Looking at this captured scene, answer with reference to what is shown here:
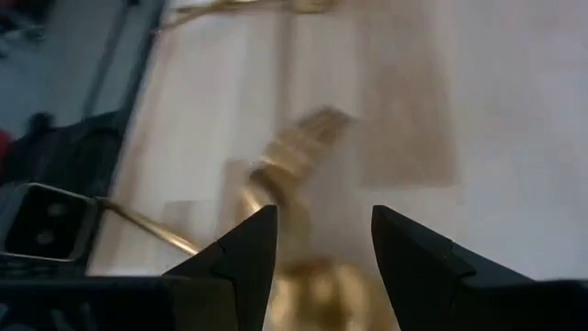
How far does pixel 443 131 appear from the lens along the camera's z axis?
15.4 centimetres

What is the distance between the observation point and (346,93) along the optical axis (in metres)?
0.185

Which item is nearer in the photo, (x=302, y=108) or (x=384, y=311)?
(x=384, y=311)

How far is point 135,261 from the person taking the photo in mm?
191

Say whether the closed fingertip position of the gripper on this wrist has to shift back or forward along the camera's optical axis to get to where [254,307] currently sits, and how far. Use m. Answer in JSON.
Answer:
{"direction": "back", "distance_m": 0.034}

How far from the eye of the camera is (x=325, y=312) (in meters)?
0.134

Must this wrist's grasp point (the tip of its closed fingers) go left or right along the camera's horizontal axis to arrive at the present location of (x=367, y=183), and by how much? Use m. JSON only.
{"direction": "right", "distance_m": 0.025}

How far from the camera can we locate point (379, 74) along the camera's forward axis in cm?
18.1

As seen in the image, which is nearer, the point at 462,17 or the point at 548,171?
the point at 548,171

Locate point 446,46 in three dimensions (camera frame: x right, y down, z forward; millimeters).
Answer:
(85, -70, 173)

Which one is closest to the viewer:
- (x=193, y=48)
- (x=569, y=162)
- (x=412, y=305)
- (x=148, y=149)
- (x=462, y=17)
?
(x=412, y=305)

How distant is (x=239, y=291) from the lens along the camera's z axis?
0.062m

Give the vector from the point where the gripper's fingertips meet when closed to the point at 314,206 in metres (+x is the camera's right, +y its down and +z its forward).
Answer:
(-0.003, 0.003, 0.054)

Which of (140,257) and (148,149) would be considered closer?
(140,257)

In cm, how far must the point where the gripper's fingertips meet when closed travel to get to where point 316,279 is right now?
4.4

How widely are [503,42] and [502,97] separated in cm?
3.5

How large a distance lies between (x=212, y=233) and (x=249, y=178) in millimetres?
53

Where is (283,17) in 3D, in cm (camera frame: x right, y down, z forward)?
(-1.3, -11.6, 23.2)

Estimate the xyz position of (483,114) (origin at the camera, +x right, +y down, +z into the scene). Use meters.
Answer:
(0.093, -0.026, 0.150)

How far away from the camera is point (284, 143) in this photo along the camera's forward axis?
6.28 inches

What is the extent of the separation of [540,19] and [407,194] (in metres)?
0.120

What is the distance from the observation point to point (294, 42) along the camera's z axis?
0.218 meters

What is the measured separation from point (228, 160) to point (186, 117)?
6.1 cm

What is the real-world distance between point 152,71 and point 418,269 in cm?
27.7

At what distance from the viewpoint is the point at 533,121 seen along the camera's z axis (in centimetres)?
14.1

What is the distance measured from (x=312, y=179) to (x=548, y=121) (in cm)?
11.7

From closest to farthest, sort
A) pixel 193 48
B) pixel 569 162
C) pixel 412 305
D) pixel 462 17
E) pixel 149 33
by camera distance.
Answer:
pixel 412 305 < pixel 569 162 < pixel 462 17 < pixel 193 48 < pixel 149 33
